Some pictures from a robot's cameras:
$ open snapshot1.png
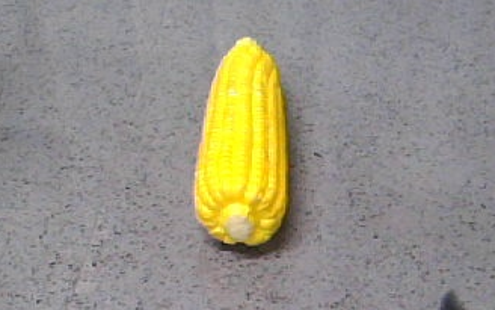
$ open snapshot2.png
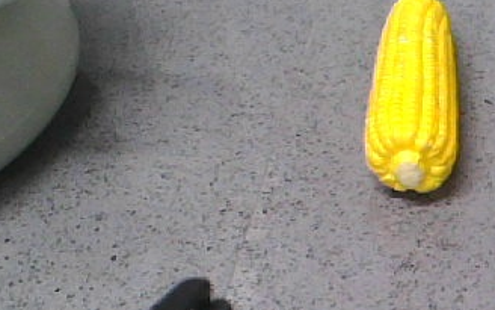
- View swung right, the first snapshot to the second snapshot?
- no
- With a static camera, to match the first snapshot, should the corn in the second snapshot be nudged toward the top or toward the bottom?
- toward the bottom
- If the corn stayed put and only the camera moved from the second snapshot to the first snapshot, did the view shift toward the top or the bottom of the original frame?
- the top
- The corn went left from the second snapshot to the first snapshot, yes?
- yes
